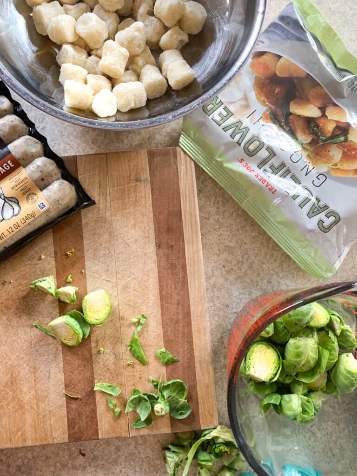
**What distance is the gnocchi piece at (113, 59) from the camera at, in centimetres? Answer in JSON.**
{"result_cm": 61.2}

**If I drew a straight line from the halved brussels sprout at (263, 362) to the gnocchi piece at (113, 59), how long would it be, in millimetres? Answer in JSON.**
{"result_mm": 274}

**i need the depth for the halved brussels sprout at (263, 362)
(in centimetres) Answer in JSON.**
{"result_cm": 61.5}

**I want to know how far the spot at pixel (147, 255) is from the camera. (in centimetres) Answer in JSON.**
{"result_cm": 66.1}

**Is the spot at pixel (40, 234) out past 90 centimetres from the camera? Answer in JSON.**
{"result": false}

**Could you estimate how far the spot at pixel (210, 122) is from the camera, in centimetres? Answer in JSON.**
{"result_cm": 68.6}

